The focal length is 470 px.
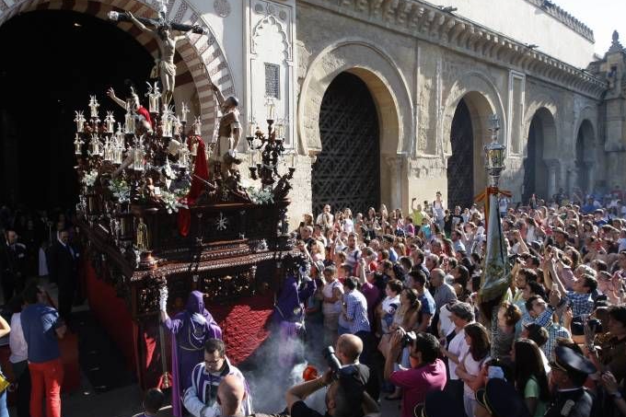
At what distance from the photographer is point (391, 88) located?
1411 cm

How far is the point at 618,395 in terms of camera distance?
10.00 ft

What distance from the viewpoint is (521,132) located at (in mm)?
19972

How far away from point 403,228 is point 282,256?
6.01 m

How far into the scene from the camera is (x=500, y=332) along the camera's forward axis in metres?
4.03

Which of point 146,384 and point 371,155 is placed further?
point 371,155

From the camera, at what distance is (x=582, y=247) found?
9173mm

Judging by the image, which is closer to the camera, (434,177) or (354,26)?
(354,26)

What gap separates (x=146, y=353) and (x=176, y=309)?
1.79 ft

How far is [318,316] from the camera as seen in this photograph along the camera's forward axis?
6.89 metres

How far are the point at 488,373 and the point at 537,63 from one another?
2033 centimetres

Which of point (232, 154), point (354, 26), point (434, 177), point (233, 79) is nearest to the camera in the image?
point (232, 154)

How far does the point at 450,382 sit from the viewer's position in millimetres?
3348

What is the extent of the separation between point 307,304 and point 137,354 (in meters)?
2.52

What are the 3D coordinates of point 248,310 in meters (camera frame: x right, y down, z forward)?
(-0.80, 1.25, 5.76)

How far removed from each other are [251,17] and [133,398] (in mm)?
8294

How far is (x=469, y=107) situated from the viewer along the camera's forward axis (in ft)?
60.5

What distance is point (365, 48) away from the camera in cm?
1334

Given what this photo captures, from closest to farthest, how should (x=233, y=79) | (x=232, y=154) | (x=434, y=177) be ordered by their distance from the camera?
1. (x=232, y=154)
2. (x=233, y=79)
3. (x=434, y=177)

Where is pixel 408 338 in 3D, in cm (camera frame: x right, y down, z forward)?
(73, 100, 367)

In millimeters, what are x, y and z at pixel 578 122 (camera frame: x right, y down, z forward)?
(13382, -4327, 24365)

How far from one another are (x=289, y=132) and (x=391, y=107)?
431cm

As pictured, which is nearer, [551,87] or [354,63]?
[354,63]
